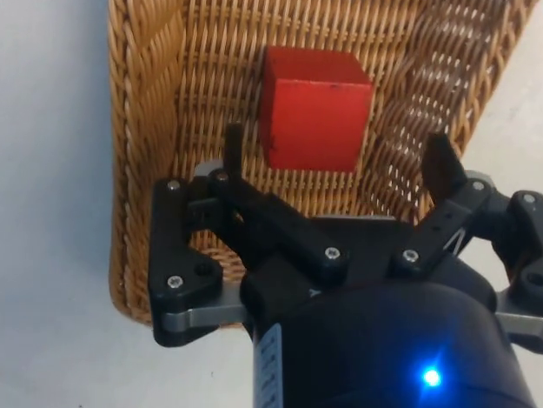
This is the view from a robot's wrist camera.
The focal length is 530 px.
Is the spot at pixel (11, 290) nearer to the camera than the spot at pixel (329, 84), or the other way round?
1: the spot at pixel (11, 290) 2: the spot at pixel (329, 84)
2
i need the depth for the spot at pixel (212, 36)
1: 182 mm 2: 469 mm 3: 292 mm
3
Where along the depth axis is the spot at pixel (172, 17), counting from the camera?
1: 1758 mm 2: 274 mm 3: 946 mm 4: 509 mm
2
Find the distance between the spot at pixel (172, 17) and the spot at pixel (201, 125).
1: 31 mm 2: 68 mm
2
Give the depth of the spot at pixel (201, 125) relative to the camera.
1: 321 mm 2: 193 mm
1
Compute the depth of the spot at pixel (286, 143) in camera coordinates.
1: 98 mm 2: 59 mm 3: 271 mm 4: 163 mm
3
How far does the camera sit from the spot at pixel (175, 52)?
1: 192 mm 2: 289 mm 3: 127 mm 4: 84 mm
2
